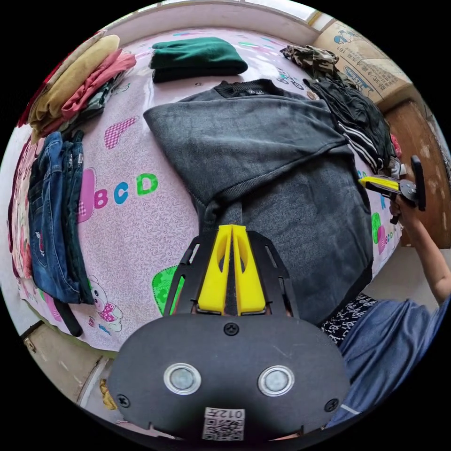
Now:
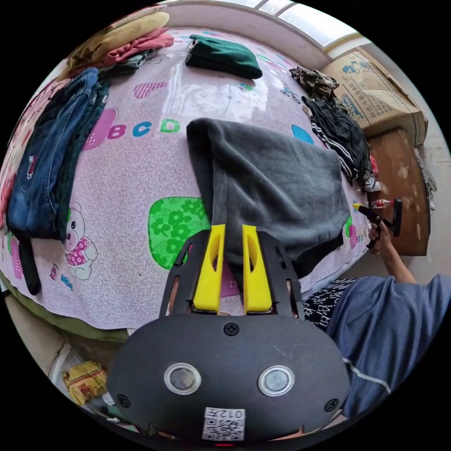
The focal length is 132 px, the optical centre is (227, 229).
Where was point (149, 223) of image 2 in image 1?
[155, 295]
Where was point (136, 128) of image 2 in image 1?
[116, 192]
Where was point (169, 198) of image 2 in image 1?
[166, 270]
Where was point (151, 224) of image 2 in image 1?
[156, 295]
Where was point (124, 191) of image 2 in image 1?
[126, 267]
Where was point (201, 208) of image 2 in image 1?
hidden
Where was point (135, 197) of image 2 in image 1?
[136, 273]
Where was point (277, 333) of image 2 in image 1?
on the gripper
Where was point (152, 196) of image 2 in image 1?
[150, 271]
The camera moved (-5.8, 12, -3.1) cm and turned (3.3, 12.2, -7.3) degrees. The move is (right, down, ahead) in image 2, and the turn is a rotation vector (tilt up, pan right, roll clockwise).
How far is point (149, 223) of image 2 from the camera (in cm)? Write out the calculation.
Match in image 1: (155, 295)
Lens distortion: too large to triangulate
Depth ≈ 19.6 cm
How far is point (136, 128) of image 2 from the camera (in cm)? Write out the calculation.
Match in image 1: (116, 192)
Lens distortion: too large to triangulate
Depth ≈ 18.8 cm
